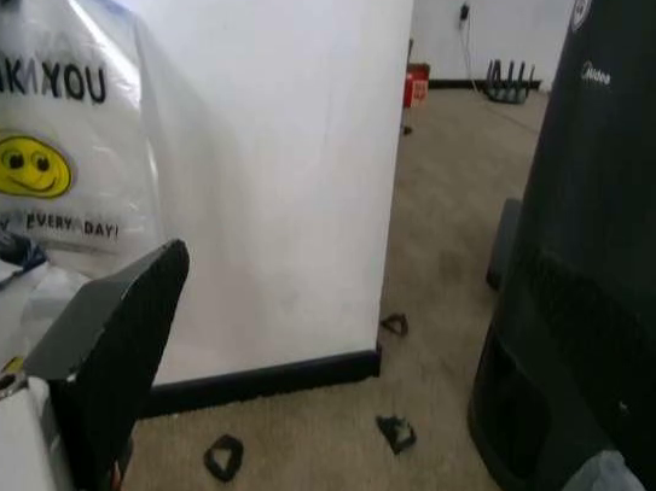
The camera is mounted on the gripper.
[INFO] point-to-point distance point (584,305)–point (292,487) (centimetres): 60
[INFO] how much farther point (224,156) is than point (584,305) (centimetres): 46
[INFO] point (248,77) depth (centimetres): 53
[INFO] depth reading for point (575,486) (centimetres): 55
[INFO] real distance point (224,192) to point (575,486) (centimetres): 58
[INFO] point (565,401) z distance from camera (centimetres): 54
[INFO] point (292,487) range from camera (centimetres): 61
[INFO] measured depth of point (224,192) (centimetres): 58
